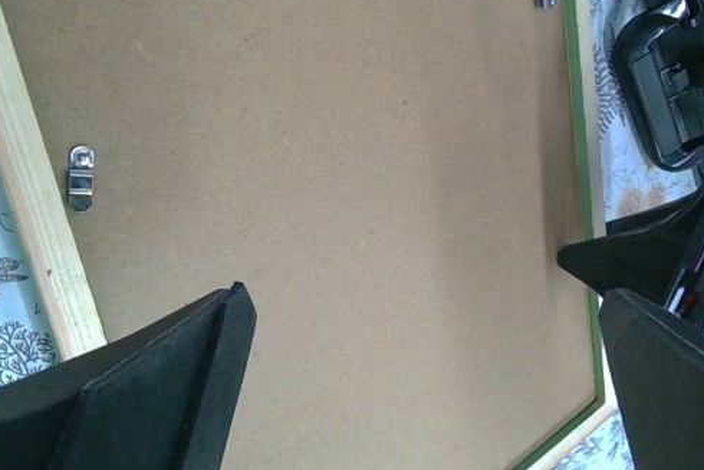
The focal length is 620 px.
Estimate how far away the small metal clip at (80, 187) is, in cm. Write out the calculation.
True size ≈ 2.4 cm
Opposite edges: (79, 212), (82, 145)
Apparent size = √((82 - 79)² + (212 - 145)²) = 67 px
Depth = focal length · true size / apparent size = 620 · 2.4 / 67 = 22.2 cm
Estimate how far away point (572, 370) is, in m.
0.445
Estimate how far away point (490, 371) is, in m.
0.384
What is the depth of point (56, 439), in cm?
7.3
